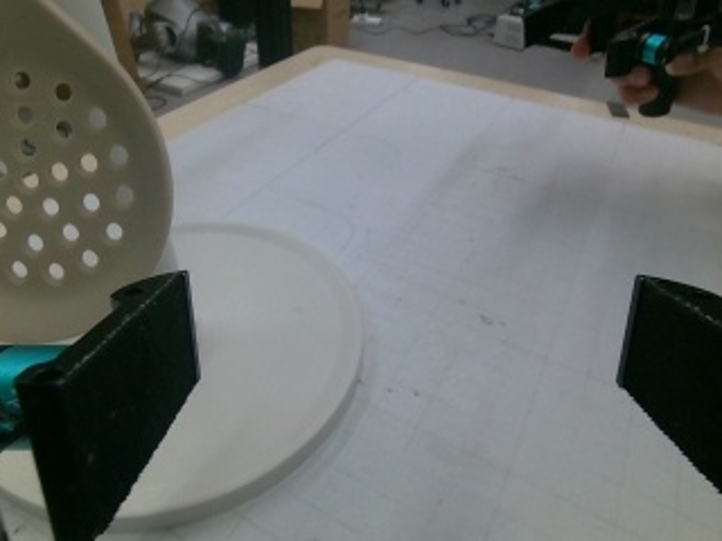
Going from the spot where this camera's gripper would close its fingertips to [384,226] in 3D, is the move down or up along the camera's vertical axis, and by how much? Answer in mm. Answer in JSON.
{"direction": "up", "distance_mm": 41}

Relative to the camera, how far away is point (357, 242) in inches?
14.30

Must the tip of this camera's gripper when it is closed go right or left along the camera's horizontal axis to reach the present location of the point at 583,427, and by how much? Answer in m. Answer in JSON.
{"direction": "right", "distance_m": 0.106}

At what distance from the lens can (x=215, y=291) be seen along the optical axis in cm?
30.2

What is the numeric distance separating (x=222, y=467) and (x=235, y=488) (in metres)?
0.01

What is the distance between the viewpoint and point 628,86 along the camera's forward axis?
1.212ft

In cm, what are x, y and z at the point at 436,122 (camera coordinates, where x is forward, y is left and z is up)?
(53.2, -8.2, 16.0)

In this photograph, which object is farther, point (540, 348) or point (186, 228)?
point (186, 228)

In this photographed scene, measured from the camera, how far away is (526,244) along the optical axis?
0.37 metres

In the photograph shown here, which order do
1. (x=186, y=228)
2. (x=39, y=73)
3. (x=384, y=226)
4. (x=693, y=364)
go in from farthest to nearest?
1. (x=384, y=226)
2. (x=186, y=228)
3. (x=39, y=73)
4. (x=693, y=364)

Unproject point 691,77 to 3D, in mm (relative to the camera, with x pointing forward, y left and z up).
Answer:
(359, -244, 142)

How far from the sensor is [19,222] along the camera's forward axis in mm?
163

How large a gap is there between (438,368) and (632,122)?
445mm

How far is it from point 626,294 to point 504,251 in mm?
86

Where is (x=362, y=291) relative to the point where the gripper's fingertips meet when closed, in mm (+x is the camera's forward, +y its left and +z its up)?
(209, 8, -7)

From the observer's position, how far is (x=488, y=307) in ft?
1.04

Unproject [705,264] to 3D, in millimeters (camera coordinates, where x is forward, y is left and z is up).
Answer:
(361, -255, 4)

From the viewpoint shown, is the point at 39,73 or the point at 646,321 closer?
the point at 646,321

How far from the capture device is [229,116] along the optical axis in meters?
0.52

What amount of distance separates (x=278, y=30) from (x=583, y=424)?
1.38 meters

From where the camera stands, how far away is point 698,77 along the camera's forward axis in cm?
36.0

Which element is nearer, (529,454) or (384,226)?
(529,454)

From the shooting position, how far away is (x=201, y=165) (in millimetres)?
440

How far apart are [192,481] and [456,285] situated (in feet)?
0.66

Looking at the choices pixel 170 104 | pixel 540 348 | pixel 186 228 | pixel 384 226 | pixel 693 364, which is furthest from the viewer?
pixel 170 104

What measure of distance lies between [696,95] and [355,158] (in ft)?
0.91

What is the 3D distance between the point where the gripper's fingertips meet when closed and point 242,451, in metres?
0.15
